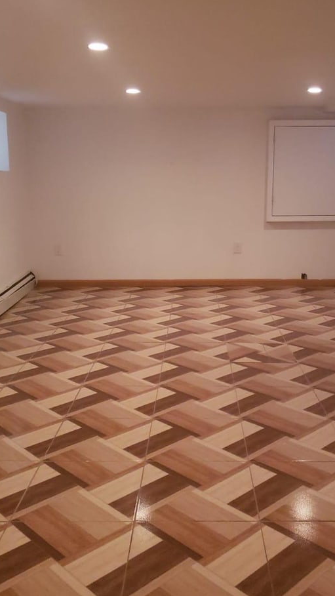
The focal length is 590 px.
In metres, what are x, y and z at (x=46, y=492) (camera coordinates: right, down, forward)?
(-0.52, 0.82, 2.54)

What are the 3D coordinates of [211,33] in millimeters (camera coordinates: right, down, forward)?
(244, -1474, 3208)

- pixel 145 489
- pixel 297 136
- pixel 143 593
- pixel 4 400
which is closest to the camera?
pixel 143 593

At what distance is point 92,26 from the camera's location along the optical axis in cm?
311

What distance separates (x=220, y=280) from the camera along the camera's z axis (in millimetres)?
7030

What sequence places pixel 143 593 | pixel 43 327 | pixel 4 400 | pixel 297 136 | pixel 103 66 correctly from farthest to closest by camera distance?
1. pixel 297 136
2. pixel 43 327
3. pixel 103 66
4. pixel 4 400
5. pixel 143 593

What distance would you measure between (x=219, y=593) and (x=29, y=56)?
342 centimetres

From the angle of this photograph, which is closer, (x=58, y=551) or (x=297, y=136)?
(x=58, y=551)

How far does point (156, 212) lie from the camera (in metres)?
6.91

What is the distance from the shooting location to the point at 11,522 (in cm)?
232

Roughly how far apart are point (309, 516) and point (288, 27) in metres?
2.44

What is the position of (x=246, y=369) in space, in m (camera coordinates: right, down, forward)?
(0.54, 0.49, 4.06)

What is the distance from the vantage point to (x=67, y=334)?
196 inches

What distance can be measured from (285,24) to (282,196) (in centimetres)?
383

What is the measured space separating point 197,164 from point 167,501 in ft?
16.4

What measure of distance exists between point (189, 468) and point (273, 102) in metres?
4.61

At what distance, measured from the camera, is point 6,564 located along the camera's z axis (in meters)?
2.08

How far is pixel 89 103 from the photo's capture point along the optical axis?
625cm

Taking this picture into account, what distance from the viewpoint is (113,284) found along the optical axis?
23.2 ft

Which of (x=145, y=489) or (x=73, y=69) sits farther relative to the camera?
(x=73, y=69)

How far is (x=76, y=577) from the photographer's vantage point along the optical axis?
201cm

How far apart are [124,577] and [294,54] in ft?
10.5

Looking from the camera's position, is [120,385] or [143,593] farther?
[120,385]
